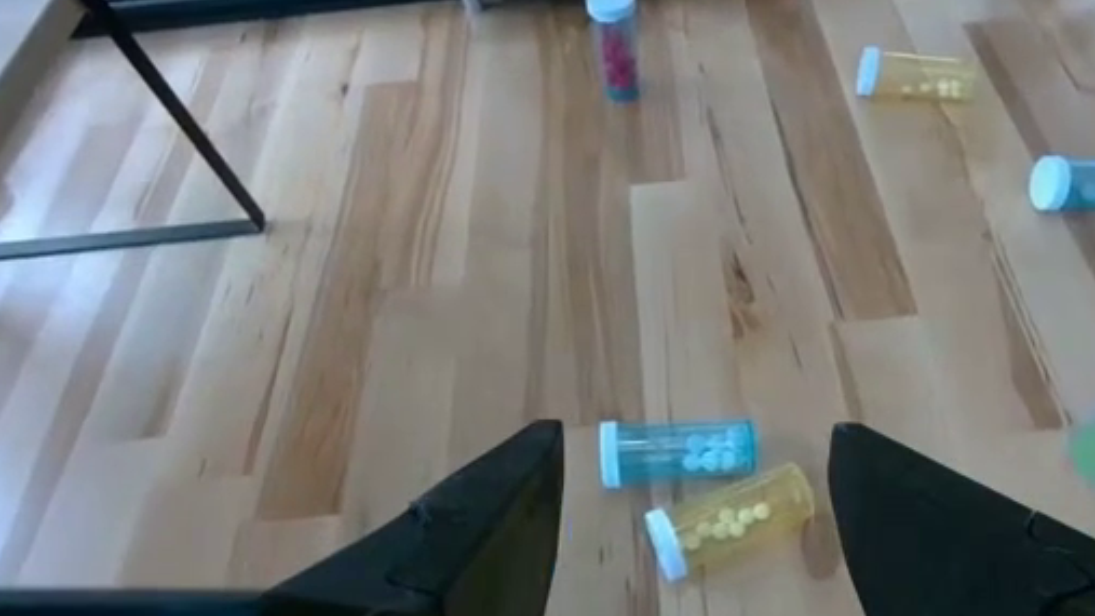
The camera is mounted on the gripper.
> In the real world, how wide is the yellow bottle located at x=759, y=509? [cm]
2.5 centimetres.
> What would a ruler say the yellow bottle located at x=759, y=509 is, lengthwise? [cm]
6.3 centimetres.
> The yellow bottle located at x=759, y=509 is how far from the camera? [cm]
27.4 centimetres.
